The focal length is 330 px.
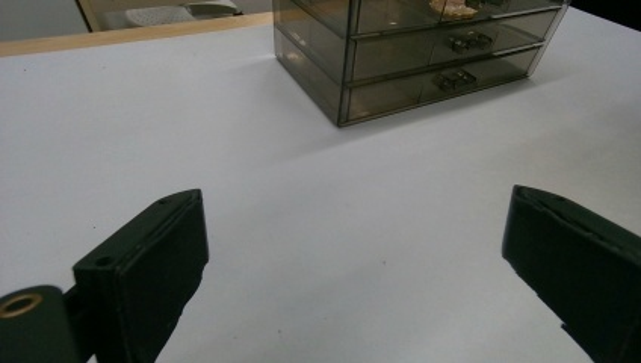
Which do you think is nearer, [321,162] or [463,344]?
[463,344]

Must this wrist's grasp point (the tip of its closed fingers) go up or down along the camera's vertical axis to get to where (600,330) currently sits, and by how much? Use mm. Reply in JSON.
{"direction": "down", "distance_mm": 22}

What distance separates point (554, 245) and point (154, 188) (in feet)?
0.687

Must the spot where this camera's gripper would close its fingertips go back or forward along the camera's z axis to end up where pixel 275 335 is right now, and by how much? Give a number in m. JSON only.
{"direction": "forward", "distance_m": 0.038}

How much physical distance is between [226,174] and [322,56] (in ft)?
0.373

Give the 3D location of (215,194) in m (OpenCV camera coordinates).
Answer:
(-0.067, 0.008, 0.209)

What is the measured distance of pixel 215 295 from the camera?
0.163 metres

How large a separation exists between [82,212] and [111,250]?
16.7cm

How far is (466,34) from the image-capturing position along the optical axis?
0.848 feet

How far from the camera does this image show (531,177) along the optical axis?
0.236m

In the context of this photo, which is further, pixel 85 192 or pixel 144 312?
pixel 85 192

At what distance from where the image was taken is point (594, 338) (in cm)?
6.6

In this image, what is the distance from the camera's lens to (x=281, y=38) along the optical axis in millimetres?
305

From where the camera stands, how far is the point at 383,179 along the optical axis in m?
0.227

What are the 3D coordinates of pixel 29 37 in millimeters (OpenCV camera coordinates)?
(-949, -472, 1063)

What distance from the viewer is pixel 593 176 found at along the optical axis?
0.240 meters

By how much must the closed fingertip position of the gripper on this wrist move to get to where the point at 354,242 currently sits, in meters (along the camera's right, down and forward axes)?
(0.010, 0.028, 0.076)

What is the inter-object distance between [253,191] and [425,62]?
0.550ft

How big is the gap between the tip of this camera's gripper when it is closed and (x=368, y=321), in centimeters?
7.6

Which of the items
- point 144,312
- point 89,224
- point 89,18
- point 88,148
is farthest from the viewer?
point 89,18

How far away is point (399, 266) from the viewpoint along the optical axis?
0.590 ft

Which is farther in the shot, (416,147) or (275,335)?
(416,147)

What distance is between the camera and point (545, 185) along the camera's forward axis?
0.758ft

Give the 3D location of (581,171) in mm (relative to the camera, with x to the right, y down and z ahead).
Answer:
(195, -8, 243)

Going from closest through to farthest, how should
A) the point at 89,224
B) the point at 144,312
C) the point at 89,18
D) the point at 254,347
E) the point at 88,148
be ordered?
1. the point at 144,312
2. the point at 254,347
3. the point at 89,224
4. the point at 88,148
5. the point at 89,18

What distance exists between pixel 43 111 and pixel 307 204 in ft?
0.751

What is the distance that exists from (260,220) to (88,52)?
0.281 metres
